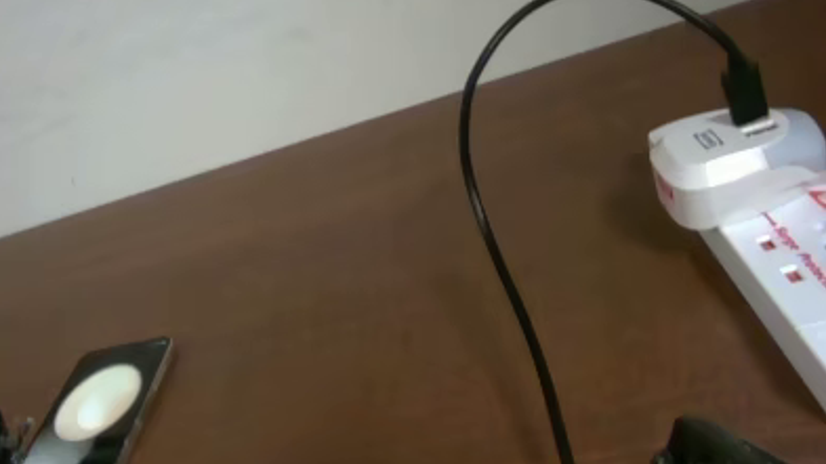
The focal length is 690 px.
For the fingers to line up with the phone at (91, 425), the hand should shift 14.6 cm to the left.
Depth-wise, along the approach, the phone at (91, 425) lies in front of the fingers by 22.9 cm.
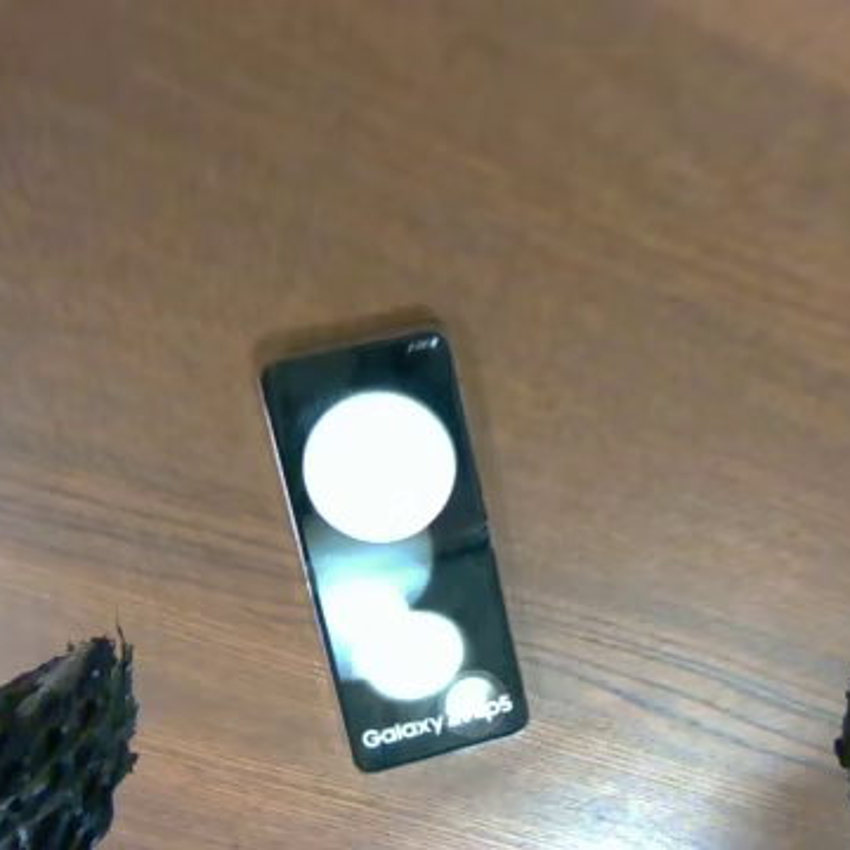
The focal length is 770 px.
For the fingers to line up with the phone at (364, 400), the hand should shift 5.5 cm to the left.
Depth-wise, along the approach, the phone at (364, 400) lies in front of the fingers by 21.0 cm.
